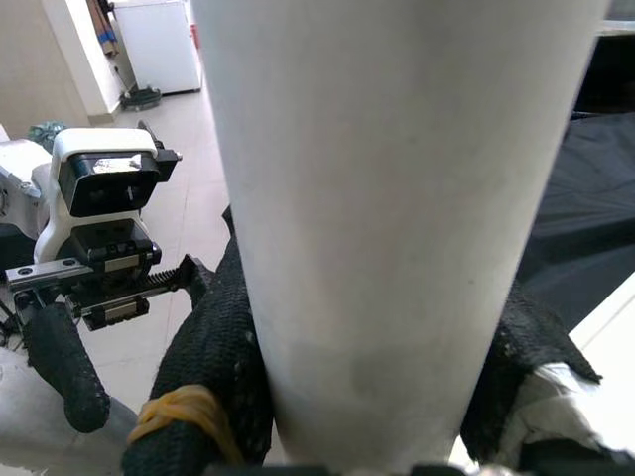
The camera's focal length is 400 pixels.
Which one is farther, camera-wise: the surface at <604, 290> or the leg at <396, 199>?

the surface at <604, 290>

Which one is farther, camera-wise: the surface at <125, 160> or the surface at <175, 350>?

the surface at <125, 160>

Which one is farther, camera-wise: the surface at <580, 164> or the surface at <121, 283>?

the surface at <580, 164>

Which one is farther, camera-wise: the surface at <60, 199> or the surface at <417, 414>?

the surface at <60, 199>

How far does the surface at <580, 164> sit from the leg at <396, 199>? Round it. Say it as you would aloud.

forty-five centimetres

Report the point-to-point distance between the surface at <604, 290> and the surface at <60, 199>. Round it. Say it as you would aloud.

thirty-four centimetres

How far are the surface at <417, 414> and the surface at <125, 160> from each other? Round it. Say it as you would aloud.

nineteen centimetres

